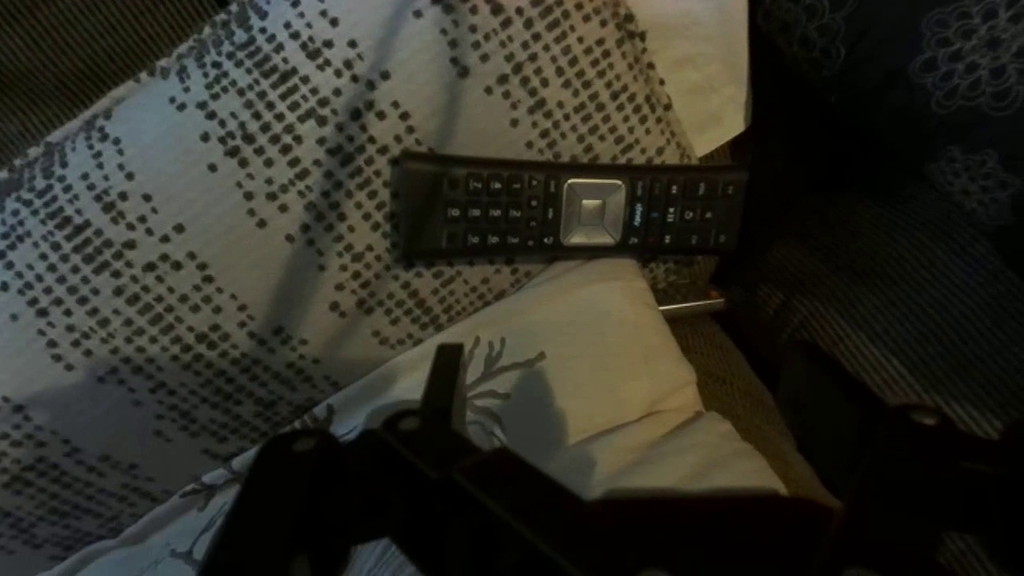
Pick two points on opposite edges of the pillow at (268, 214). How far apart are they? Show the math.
Physical span ≈ 18.7 cm
Endpoints: (170, 54), (366, 373)
Span in the image = √((366 − 170)² + (373 − 54)²) = 374 px
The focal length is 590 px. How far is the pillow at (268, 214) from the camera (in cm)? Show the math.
Distance from the camera = focal length × physical span / span in the image = 590 × 18.7 / 374 = 29.5 cm
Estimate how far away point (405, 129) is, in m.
0.282
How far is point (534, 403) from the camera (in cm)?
30.2
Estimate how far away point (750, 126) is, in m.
0.465
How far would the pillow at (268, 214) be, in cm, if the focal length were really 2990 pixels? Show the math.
Distance from the camera = focal length × physical span / span in the image = 2990 × 18.7 / 374 = 149.5 cm
